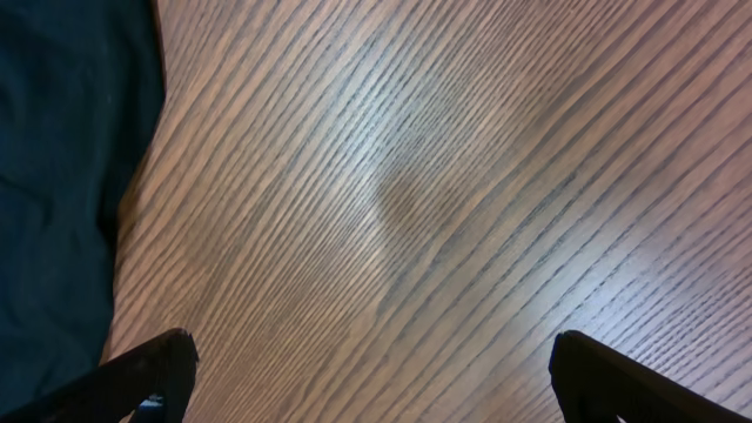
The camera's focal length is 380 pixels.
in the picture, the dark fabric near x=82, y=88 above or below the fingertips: Above
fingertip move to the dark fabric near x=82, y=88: Left 18.3 centimeters / up 4.2 centimeters / forward 17.4 centimeters
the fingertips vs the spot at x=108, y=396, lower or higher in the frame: Higher
